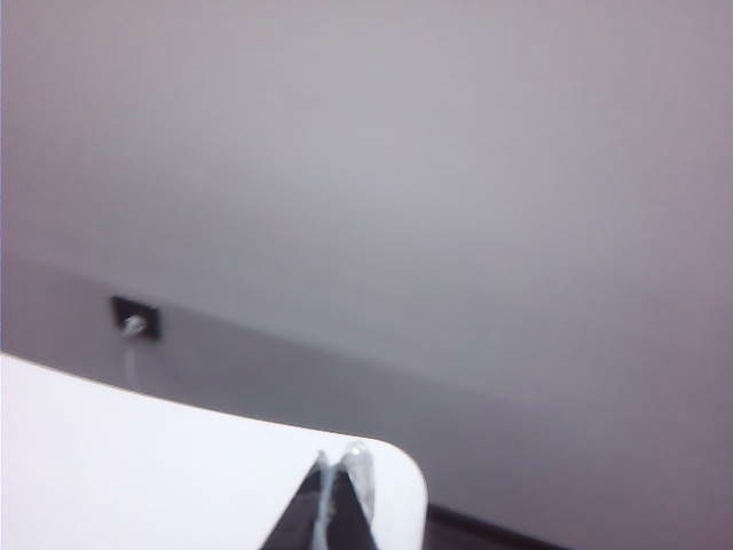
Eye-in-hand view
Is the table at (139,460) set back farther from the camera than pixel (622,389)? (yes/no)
No
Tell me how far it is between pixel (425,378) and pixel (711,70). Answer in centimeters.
Roughly 58.9 cm.
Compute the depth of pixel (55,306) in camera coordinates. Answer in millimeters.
Roughly 982 mm.
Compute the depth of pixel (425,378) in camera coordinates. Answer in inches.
About 35.2 in.
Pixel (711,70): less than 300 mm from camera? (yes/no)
No
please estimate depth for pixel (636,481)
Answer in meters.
Its depth is about 0.948 m.
